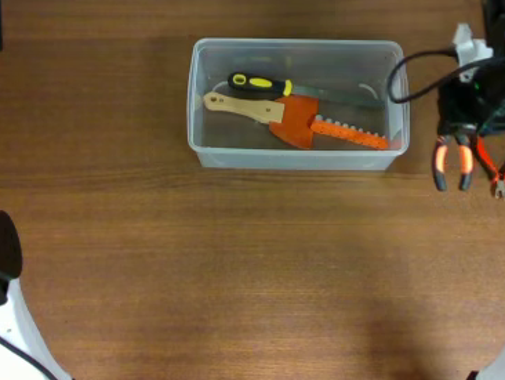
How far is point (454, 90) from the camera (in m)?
0.774
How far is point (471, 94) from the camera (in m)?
0.744
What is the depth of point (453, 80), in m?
0.779
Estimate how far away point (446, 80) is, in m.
0.778
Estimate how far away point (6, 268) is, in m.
0.532
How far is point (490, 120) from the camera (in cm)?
75.9
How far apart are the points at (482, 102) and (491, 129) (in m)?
0.055
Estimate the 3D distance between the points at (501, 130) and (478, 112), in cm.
5.8
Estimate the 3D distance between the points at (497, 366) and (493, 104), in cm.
28.6
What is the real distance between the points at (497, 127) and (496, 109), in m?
0.063
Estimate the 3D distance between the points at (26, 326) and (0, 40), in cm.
29.3
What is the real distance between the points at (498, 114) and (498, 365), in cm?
28.1
